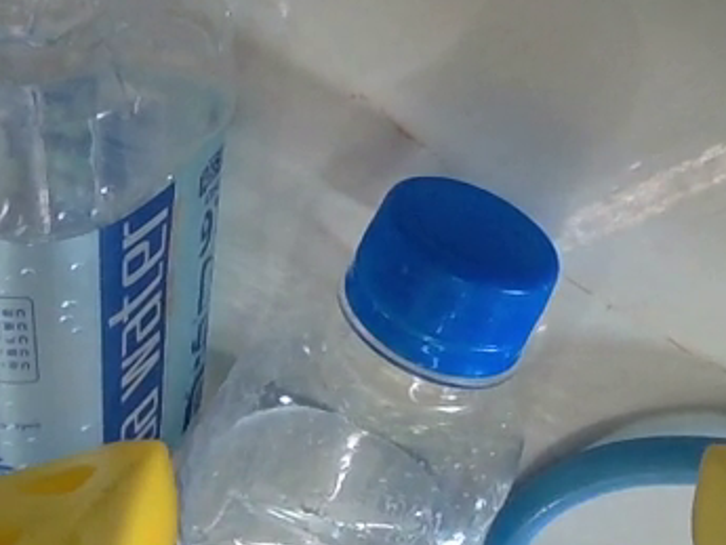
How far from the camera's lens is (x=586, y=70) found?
0.409ft

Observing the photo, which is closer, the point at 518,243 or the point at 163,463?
the point at 163,463

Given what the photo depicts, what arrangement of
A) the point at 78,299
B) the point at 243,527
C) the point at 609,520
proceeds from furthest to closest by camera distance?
the point at 609,520
the point at 243,527
the point at 78,299

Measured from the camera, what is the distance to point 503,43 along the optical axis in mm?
127

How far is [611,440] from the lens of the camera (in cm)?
16.4

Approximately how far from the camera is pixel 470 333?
0.392ft

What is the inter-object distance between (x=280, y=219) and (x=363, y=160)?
0.024 meters

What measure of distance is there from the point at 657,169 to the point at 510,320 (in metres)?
0.036

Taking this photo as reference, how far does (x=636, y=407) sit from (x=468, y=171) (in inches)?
2.25

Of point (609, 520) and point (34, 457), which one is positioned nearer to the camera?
point (34, 457)

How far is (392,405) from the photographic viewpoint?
138mm

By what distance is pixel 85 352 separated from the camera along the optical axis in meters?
0.127

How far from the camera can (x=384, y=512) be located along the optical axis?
0.143 metres

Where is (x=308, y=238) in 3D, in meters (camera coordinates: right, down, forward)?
(-0.010, -0.007, 0.163)

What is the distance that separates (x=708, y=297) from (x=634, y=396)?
0.088 feet

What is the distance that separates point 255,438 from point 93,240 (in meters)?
0.048

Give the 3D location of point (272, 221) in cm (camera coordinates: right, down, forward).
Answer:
(-1.7, -1.0, 16.4)

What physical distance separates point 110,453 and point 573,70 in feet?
0.279

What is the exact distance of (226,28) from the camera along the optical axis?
14.4 centimetres

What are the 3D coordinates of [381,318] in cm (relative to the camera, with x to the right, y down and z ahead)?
(0.3, 0.7, 12.2)

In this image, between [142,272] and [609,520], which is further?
[609,520]

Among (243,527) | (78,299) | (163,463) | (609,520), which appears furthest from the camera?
(609,520)

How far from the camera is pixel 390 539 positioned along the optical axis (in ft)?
0.468
